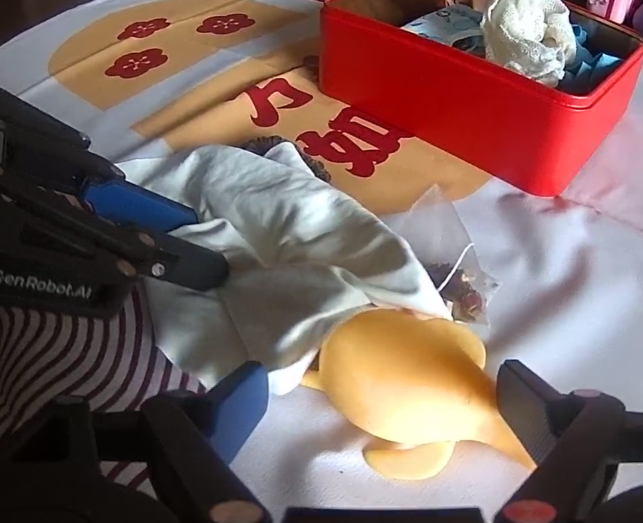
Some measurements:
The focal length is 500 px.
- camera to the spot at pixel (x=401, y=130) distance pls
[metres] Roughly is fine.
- Around 0.30 m
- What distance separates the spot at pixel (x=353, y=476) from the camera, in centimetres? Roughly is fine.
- Around 16 cm
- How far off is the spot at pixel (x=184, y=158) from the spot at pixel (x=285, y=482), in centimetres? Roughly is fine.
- Around 18 cm
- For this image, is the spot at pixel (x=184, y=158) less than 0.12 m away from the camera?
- Nope
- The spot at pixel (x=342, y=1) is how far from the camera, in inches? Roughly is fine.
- Around 12 in
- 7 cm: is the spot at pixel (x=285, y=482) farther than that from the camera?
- Yep
